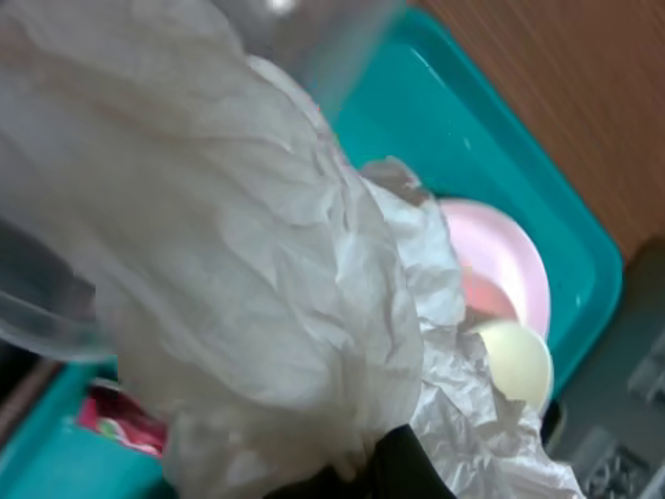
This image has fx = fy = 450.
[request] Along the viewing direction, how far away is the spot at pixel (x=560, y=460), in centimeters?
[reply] 32.3 cm or so.
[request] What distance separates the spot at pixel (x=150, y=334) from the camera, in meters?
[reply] Roughly 0.089 m.
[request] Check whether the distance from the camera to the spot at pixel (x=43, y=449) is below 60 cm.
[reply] yes
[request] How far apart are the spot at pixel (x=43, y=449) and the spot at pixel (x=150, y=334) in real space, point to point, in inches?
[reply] It comes to 8.3 in.
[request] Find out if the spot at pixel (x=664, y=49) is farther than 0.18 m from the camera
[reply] yes
